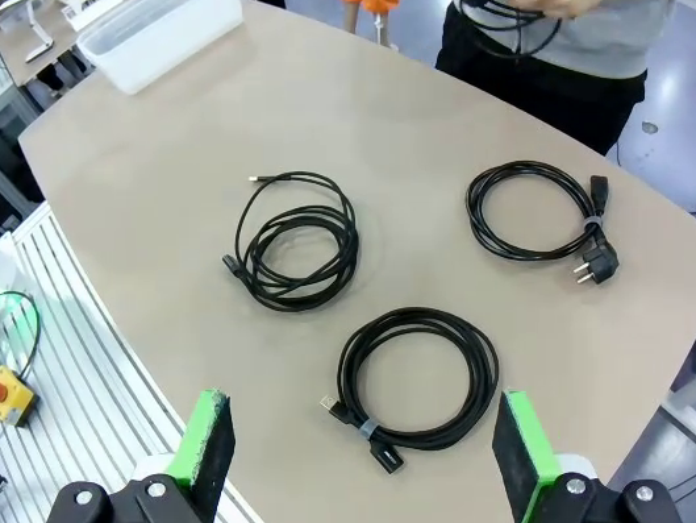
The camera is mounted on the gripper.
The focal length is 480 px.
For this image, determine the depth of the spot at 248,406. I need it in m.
0.474 metres

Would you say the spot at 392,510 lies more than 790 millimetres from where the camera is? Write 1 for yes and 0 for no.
0

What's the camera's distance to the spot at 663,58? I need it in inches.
76.9 inches

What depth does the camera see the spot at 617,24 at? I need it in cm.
58.5 centimetres

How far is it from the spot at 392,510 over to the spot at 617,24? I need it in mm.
726 millimetres

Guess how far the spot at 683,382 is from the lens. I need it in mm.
1204 millimetres

